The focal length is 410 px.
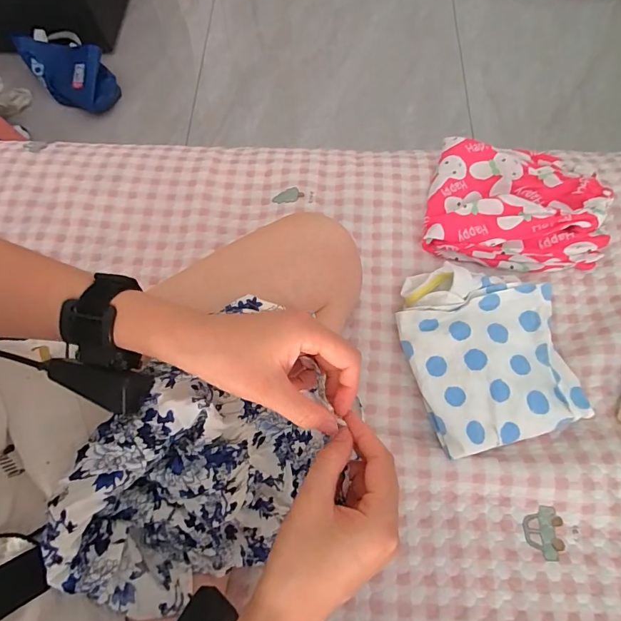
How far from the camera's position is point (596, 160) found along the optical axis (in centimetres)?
57.3

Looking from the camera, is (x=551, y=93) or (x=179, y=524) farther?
(x=551, y=93)

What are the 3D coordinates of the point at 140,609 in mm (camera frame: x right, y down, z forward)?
(-127, 225, 320)

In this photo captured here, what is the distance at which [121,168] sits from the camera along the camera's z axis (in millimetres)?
575

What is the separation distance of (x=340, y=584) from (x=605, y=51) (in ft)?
5.749

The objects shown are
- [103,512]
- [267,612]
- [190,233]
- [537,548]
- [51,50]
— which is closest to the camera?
[267,612]

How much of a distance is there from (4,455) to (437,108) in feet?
4.213

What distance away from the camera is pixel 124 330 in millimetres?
273

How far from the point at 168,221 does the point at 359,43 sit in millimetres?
1154

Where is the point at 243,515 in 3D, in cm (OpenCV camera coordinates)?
(-5.7, 17.4, 35.9)

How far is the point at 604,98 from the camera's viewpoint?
1234mm

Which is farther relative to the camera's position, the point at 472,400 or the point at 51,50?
the point at 51,50

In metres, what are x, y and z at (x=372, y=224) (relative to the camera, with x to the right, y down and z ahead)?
(0.080, -0.112, 0.527)

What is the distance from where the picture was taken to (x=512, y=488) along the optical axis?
41.1 centimetres

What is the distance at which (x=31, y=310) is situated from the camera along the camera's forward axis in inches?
11.08

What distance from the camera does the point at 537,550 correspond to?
40.2cm

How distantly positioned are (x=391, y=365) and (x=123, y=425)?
28.1 centimetres

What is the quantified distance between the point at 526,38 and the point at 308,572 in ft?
5.494

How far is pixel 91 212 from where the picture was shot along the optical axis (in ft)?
1.786

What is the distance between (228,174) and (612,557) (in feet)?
2.005

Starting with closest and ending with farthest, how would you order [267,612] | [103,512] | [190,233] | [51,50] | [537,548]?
[267,612], [103,512], [537,548], [190,233], [51,50]

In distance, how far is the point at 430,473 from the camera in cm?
41.8

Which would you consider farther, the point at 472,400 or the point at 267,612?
the point at 472,400
